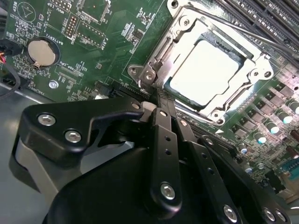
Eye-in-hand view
> The board at (x=103, y=46) is how far from the camera?
A. 3 inches
B. 11 inches
C. 6 inches
D. 1 inch
C.
> Find the distance between the cover at (x=187, y=32) and the camera.
A. 3 inches
B. 5 inches
B.
> Estimate the camera's range to the lever at (x=242, y=30).
A. 1 inch
B. 5 inches
C. 3 inches
B.
> How far does the cpu at (x=208, y=70) lie from the point of view of this shot?
A. 3 inches
B. 6 inches
B.
